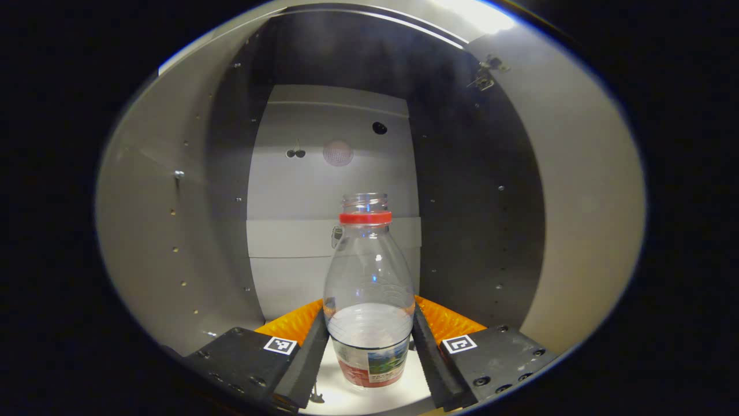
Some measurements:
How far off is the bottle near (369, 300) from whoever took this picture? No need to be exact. 0.09 meters
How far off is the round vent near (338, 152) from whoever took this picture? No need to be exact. 0.35 meters
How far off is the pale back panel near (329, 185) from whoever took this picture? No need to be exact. 0.34 meters
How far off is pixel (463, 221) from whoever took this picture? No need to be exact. 0.28 meters
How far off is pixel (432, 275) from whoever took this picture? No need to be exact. 0.35 meters
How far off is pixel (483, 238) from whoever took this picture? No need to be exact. 0.23 meters
